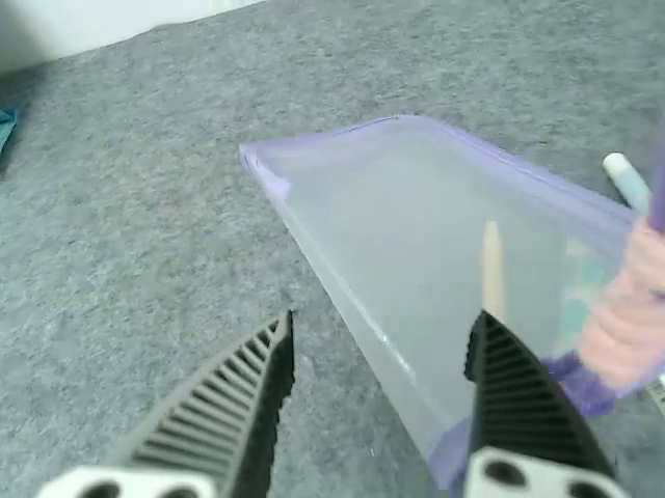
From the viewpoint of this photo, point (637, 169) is 27 cm away.
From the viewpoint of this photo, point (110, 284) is 29 cm away.
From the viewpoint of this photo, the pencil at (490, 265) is 25 cm away.
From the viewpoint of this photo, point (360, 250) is 27 cm away.
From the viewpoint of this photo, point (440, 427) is 22 cm away.
